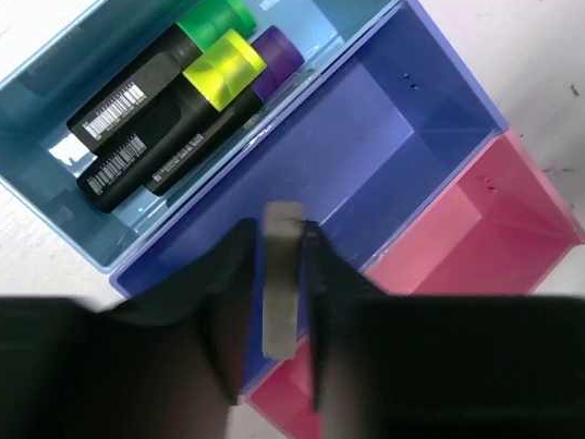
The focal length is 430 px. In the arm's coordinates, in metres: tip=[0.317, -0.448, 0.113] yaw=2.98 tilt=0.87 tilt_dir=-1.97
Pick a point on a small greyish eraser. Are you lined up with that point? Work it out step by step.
Small greyish eraser: at (283, 281)
Going straight down, the gripper lands at: (278, 229)
Offset right in the image ≈ -0.002 m
Offset up in the image ≈ -0.013 m
Image right, in the arm's axes = (cos(yaw), sin(yaw)) = (cos(2.98), sin(2.98)) = (-0.987, 0.161)
Image up, in the arm's axes = (-sin(yaw), cos(yaw)) = (-0.161, -0.987)
Move = offset right × image right + offset up × image up = -0.002 × (-0.987, 0.161) + (-0.013) × (-0.161, -0.987) = (0.004, 0.013) m
Target = tip + move = (0.317, -0.448) + (0.004, 0.013) = (0.321, -0.435) m
Length of the move = √(0.004² + 0.013²) = 0.014 m
Lined up (within 0.02 m)? 0.014 < 0.02, so yes
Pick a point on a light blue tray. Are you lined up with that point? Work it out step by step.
Light blue tray: at (19, 134)
Going straight down, the gripper lands at: (278, 229)
Offset right in the image ≈ -0.103 m
Offset up in the image ≈ 0.036 m
Image right, in the arm's axes = (cos(yaw), sin(yaw)) = (cos(2.98), sin(2.98)) = (-0.987, 0.161)
Image up, in the arm's axes = (-sin(yaw), cos(yaw)) = (-0.161, -0.987)
Move = offset right × image right + offset up × image up = -0.103 × (-0.987, 0.161) + 0.036 × (-0.161, -0.987) = (0.096, -0.052) m
Target = tip + move = (0.317, -0.448) + (0.096, -0.052) = (0.413, -0.500) m
Length of the move = √(0.096² + (-0.052)²) = 0.109 m
Lined up (within 0.02 m)? 0.109 ≥ 0.02, so no
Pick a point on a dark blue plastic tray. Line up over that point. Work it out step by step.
Dark blue plastic tray: at (389, 134)
Going straight down, the gripper lands at: (278, 229)
Offset right in the image ≈ 0.088 m
Offset up in the image ≈ 0.040 m
Image right, in the arm's axes = (cos(yaw), sin(yaw)) = (cos(2.98), sin(2.98)) = (-0.987, 0.161)
Image up, in the arm's axes = (-sin(yaw), cos(yaw)) = (-0.161, -0.987)
Move = offset right × image right + offset up × image up = 0.088 × (-0.987, 0.161) + 0.040 × (-0.161, -0.987) = (-0.093, -0.025) m
Target = tip + move = (0.317, -0.448) + (-0.093, -0.025) = (0.224, -0.473) m
Length of the move = √((-0.093)² + (-0.025)²) = 0.096 m
Lined up to begin with (within 0.02 m)? 0.096 ≥ 0.02, so no
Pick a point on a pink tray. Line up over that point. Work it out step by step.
Pink tray: at (498, 232)
Going straight down, the gripper lands at: (278, 229)
Offset right in the image ≈ 0.152 m
Offset up in the image ≈ -0.019 m
Image right, in the arm's axes = (cos(yaw), sin(yaw)) = (cos(2.98), sin(2.98)) = (-0.987, 0.161)
Image up, in the arm's axes = (-sin(yaw), cos(yaw)) = (-0.161, -0.987)
Move = offset right × image right + offset up × image up = 0.152 × (-0.987, 0.161) + (-0.019) × (-0.161, -0.987) = (-0.147, 0.043) m
Target = tip + move = (0.317, -0.448) + (-0.147, 0.043) = (0.170, -0.405) m
Length of the move = √((-0.147)² + 0.043²) = 0.153 m
Lined up to begin with (within 0.02 m)? 0.153 ≥ 0.02, so no
